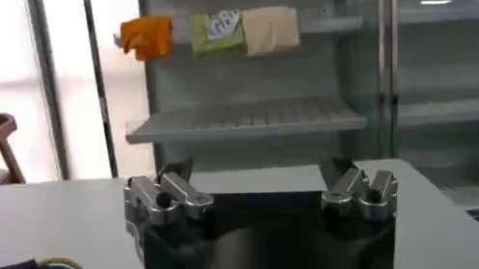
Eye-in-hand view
> From this photo, how wide is the cloth seen at [269, 23] (metres)?
Roughly 0.182 metres.
